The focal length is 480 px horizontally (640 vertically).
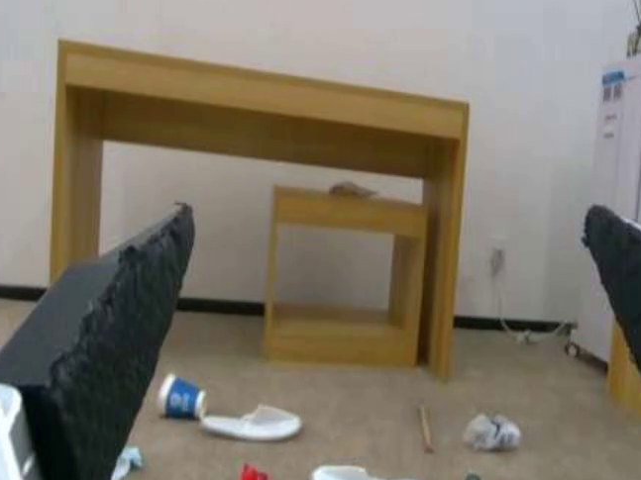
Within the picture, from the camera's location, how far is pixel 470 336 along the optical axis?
2.294 metres

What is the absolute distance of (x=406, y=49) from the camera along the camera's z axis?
7.352ft

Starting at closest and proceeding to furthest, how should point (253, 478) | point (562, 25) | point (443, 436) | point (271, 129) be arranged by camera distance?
1. point (253, 478)
2. point (443, 436)
3. point (271, 129)
4. point (562, 25)

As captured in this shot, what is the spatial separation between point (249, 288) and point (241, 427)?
101.1 cm

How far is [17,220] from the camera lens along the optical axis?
2.090 meters

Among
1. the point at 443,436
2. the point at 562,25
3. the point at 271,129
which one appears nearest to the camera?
the point at 443,436

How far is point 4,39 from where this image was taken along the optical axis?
2032 mm

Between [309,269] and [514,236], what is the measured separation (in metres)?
1.073

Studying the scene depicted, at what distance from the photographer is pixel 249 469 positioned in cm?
104.7

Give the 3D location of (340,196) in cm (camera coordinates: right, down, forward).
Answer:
(7.3, -12.2, 177.7)

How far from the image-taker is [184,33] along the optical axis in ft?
6.945

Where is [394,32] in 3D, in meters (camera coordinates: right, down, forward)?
(0.352, -0.746, 2.227)

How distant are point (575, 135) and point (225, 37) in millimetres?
1805

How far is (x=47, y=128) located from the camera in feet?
6.826

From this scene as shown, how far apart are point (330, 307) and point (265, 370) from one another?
0.530 m

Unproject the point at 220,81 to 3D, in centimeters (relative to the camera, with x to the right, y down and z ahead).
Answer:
(-32.8, -38.9, 156.2)

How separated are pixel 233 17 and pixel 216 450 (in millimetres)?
1487

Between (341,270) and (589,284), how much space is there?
1.153 meters

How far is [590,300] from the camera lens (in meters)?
2.062

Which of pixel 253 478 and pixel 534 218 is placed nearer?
pixel 253 478

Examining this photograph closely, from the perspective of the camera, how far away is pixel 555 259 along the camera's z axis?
2.436m

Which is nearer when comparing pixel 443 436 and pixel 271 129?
pixel 443 436
